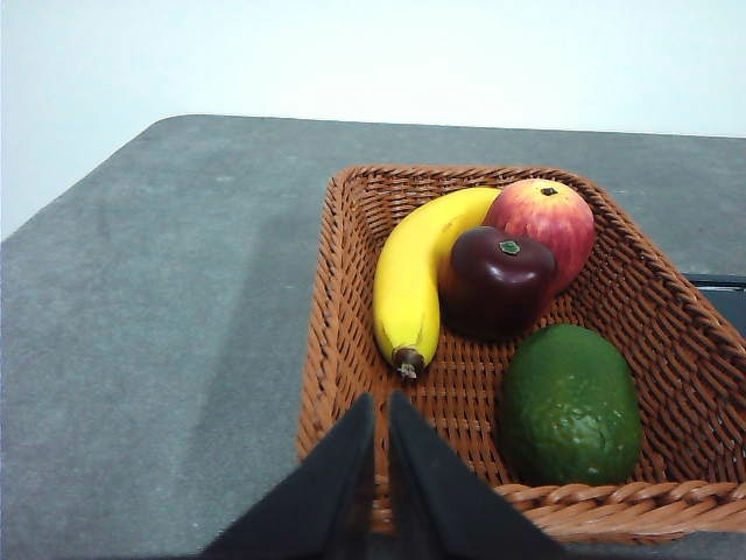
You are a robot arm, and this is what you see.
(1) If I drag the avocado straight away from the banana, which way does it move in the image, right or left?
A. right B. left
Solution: A
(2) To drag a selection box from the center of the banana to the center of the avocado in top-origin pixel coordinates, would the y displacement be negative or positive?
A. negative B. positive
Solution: B
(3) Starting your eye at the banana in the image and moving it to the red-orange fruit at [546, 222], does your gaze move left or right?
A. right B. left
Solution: A
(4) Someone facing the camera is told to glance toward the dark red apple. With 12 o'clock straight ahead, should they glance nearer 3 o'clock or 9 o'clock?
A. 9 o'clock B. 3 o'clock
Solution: A
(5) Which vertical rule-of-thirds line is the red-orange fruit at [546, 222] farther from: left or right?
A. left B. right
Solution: A
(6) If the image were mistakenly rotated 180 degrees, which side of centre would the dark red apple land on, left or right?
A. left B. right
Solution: A
